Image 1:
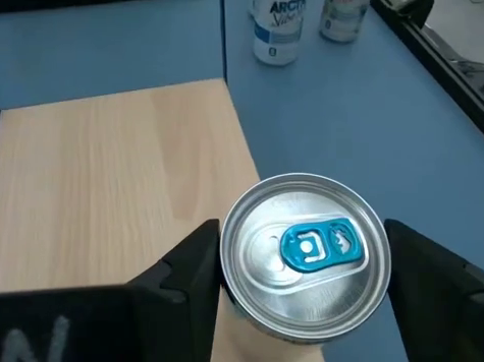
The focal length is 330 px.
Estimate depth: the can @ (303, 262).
9.4 cm
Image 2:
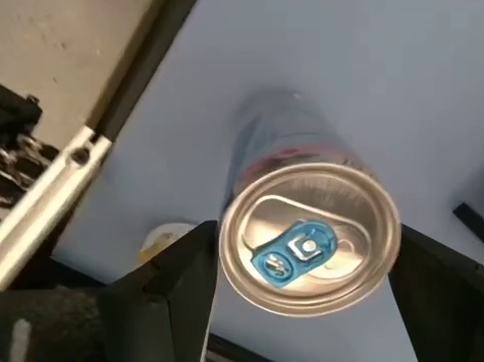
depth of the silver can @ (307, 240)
8.9 cm
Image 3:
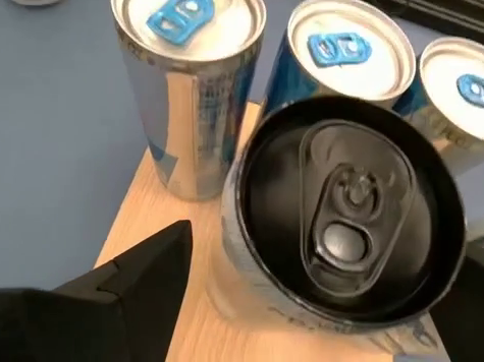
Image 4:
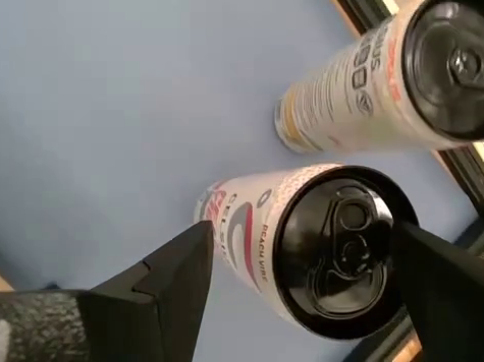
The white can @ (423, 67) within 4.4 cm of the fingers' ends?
no
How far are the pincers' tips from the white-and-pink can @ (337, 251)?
1.5 cm
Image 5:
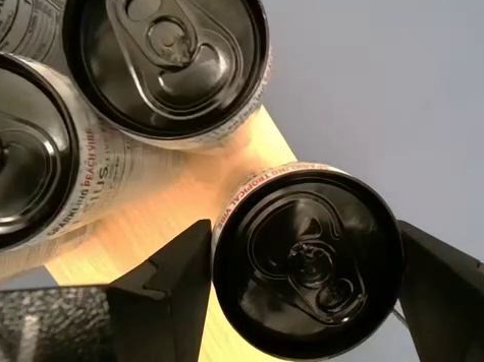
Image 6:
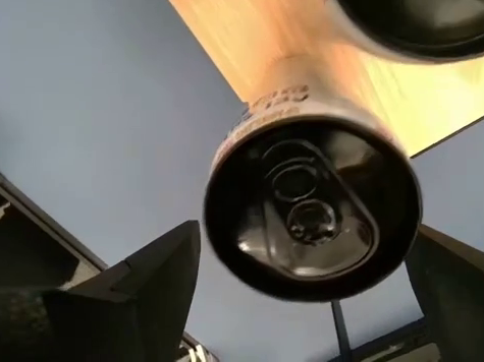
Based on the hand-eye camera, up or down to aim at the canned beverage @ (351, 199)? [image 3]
up
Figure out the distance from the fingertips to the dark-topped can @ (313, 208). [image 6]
2.5 cm
